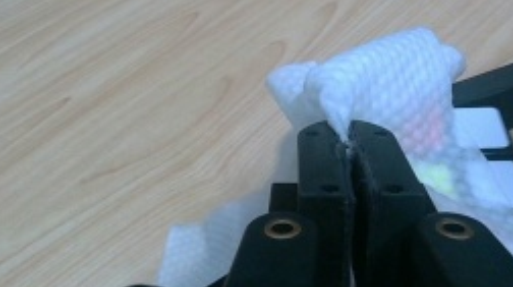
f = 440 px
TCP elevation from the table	9.3 centimeters
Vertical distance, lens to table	19.2 centimeters
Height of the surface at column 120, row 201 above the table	0.0 centimeters
